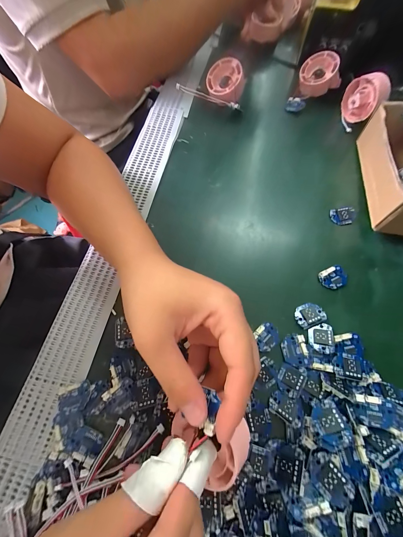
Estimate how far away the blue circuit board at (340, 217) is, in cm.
27.5
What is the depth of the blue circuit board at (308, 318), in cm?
22.7
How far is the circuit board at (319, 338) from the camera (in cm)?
21.5
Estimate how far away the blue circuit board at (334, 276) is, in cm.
24.2
